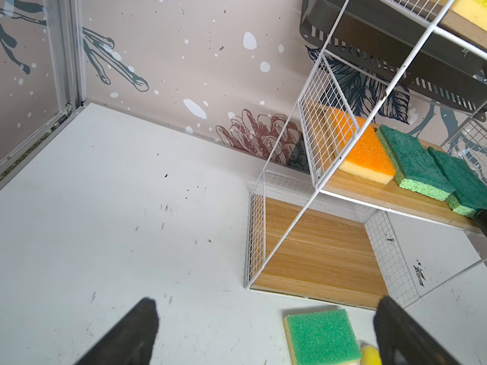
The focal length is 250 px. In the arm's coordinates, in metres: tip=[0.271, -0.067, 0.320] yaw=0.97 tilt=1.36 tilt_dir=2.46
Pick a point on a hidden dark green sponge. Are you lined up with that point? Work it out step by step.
Hidden dark green sponge: at (472, 197)
Spot straight below the gripper: below the picture
Gap right in the picture ~ 0.317 m
Gap up in the picture ~ 0.189 m
Picture right, in the arm's axes = (cos(yaw), sin(yaw)) = (cos(0.97), sin(0.97)) = (0.565, 0.825)
Picture up, in the arm's axes = (-sin(yaw), cos(yaw)) = (-0.825, 0.565)
Move = gap right * picture right + gap up * picture up = 0.317 * (0.565, 0.825) + 0.189 * (-0.825, 0.565) = (0.023, 0.368) m
New position = tip + move = (0.271, -0.067) + (0.023, 0.368) = (0.294, 0.301) m
Distance to move = sqrt(0.023**2 + 0.368**2) = 0.369 m
Lined up (within 0.02 m)? 0.369 >= 0.02, so no
